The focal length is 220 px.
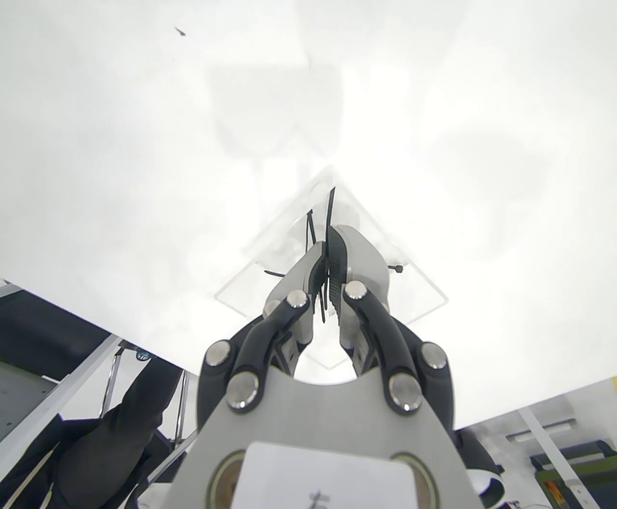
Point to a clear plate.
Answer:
(414,293)

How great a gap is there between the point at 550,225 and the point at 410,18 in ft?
0.482

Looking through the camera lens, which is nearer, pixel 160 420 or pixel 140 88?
pixel 140 88

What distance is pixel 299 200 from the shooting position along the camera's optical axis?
13.4 centimetres

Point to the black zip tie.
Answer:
(329, 207)

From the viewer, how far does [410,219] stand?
0.456 feet

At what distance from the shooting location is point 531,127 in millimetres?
113

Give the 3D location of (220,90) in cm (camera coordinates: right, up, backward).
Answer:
(-5.4, 7.4, -10.8)

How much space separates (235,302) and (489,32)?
22.2cm

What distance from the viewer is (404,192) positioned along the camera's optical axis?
13.1 centimetres

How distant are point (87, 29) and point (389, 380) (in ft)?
0.619

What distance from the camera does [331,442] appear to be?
0.049m

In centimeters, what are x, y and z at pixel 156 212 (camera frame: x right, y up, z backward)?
(-11.1, 1.6, -13.9)

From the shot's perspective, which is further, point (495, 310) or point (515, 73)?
point (495, 310)

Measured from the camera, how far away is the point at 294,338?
0.267 ft

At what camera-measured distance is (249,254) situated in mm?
154

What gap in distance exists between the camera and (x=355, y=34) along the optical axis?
9.7cm

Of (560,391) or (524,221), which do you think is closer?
(524,221)

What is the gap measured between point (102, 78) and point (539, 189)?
244 mm
